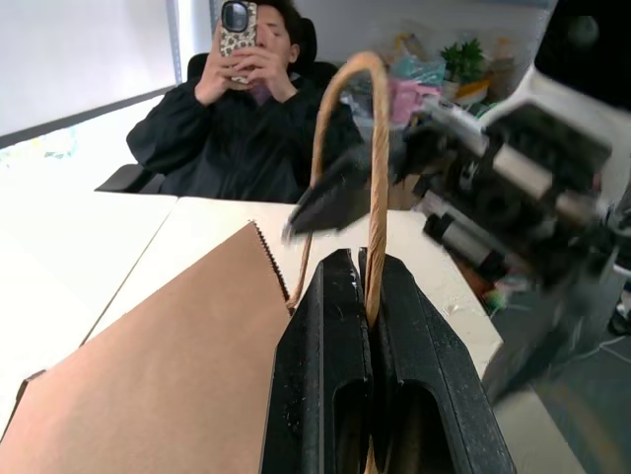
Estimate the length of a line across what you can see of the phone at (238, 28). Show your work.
Real span ≈ 7.2 cm
Edge pixels: (221, 27), (255, 29)
Apparent span = √((255 - 221)² + (29 - 27)²) = 34 px
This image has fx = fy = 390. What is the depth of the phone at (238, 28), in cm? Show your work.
Depth = focal length · real span / apparent span = 390 · 7.2 / 34 = 82.6 cm
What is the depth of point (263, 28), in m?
1.026
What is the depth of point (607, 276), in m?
0.123
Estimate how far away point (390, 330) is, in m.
0.065
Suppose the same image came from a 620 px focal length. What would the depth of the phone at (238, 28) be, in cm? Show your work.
Depth = focal length · real span / apparent span = 620 · 7.2 / 34 = 131.3 cm
